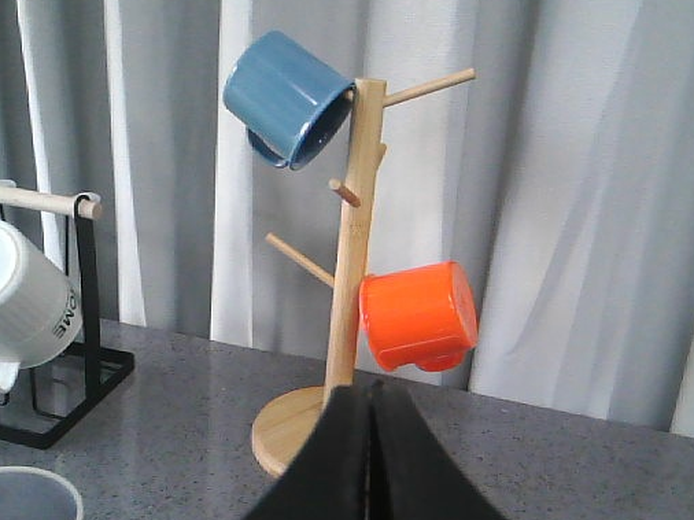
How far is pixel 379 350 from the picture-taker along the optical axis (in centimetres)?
48.7

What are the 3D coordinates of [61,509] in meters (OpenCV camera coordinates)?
(-0.146, 0.128, 0.351)

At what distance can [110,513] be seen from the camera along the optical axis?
0.462 metres

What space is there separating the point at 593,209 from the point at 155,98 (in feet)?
1.341

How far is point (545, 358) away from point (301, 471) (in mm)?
561

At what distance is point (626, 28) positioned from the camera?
0.497 metres

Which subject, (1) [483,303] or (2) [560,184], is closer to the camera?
(2) [560,184]

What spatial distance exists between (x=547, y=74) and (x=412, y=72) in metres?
0.112

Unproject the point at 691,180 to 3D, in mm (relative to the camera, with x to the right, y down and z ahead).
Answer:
(286, -66, 556)

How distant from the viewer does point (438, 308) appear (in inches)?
18.46

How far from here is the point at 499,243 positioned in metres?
0.602

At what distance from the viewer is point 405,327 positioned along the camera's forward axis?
0.475 metres

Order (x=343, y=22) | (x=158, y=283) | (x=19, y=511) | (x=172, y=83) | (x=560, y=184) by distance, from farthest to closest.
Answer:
(x=158, y=283) → (x=172, y=83) → (x=343, y=22) → (x=560, y=184) → (x=19, y=511)

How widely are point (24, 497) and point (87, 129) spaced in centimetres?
42.0

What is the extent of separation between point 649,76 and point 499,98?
0.383 feet

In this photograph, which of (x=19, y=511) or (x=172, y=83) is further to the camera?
(x=172, y=83)

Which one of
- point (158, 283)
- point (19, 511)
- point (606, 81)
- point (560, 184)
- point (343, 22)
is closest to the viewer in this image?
point (19, 511)

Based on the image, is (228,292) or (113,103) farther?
(228,292)

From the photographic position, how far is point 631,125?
522mm

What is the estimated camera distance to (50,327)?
504 millimetres

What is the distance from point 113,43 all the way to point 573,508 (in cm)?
54.5

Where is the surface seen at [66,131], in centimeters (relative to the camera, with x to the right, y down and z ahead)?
(-27.3, -12.5, 67.4)

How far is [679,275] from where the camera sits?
58.3 cm
